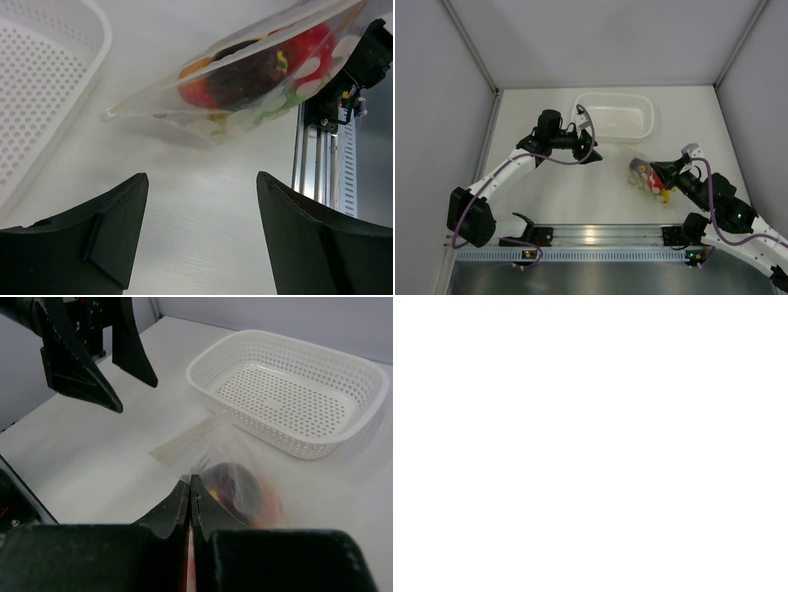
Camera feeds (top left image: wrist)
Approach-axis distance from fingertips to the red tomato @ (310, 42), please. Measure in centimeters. About 10.8cm, forward only.
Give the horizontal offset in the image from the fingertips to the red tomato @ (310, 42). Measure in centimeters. About 8.7cm right.
